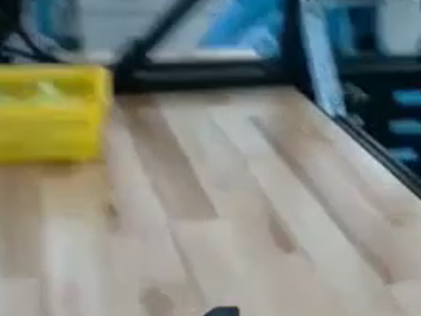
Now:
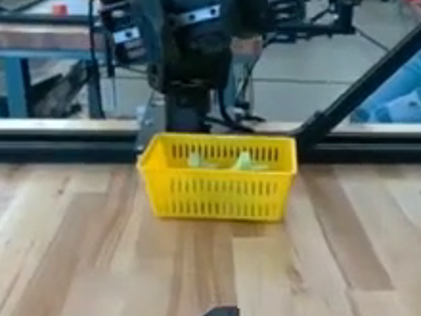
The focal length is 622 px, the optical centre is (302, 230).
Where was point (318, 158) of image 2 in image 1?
[137, 87]
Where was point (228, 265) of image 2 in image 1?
[36, 209]
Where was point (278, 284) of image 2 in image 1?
[93, 224]
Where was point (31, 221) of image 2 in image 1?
out of view
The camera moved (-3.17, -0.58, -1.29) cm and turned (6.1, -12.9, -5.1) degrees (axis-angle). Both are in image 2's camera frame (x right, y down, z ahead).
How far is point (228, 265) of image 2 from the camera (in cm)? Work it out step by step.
In image 1: (36, 209)
Lens distortion: small
With the camera's turn undone = (36, 209) rotated by (-6.1, 12.9, 5.1) degrees = (189, 259)
Shift in x = 189 - 228 = -39 px
Pixels from centre = 189 - 302 = -113 px
Depth = (focal length * move right - pixels from centre * move ahead) / shift = (622 * (-3.17) - (-113) * (-1.29)) / (-39) = (-1971.74 - 145.77) / (-39) = -2117.51 / (-39) = 54.3 cm
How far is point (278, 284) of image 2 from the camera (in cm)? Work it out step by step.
In image 1: (93, 224)
Lens distortion: small
With the camera's turn undone = (93, 224) rotated by (-6.1, 12.9, 5.1) degrees = (238, 278)
Shift in x = 238 - 278 = -40 px
Pixels from centre = 238 - 302 = -64 px
Depth = (focal length * move right - pixels from centre * move ahead) / shift = (622 * (-3.17) - (-64) * (-1.29)) / (-40) = (-1971.74 - 82.56) / (-40) = -2054.3 / (-40) = 51.4 cm
